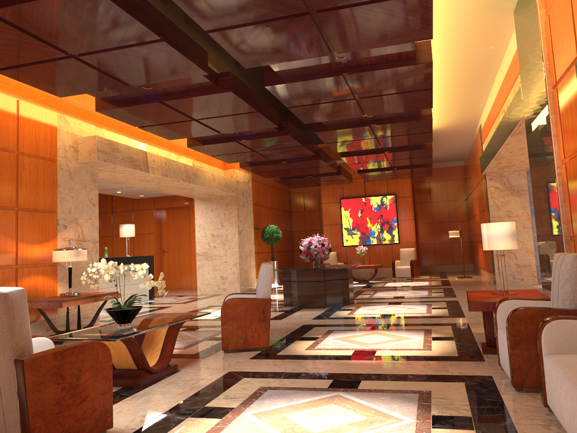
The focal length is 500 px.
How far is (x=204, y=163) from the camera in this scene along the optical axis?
517 inches

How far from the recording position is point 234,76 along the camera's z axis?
697 cm

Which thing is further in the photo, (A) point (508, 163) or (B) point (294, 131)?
(A) point (508, 163)

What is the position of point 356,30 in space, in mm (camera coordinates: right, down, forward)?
(698, -1688, 5088)

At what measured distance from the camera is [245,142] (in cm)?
996

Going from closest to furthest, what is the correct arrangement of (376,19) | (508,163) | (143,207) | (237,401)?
(237,401) < (376,19) < (508,163) < (143,207)

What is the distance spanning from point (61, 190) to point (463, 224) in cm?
1505

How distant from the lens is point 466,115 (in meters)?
12.3

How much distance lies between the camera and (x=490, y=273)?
13198 mm

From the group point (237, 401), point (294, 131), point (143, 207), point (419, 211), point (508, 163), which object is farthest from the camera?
point (419, 211)

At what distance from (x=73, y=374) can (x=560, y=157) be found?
4.98m

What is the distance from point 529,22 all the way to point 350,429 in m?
5.20

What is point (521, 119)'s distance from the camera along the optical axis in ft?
22.7

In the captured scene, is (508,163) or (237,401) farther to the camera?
(508,163)

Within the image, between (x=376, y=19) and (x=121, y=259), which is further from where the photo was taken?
(x=121, y=259)

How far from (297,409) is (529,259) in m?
10.2

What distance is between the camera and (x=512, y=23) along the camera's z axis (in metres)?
7.19

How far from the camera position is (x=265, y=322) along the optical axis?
18.2 feet

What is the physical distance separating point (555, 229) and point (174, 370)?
4.29 metres

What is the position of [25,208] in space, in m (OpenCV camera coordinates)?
(-3.77, 0.18, 7.14)

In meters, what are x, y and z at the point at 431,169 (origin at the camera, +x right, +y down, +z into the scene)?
(4.29, -0.80, 15.00)

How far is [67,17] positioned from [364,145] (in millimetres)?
7322

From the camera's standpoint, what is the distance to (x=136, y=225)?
53.9 feet
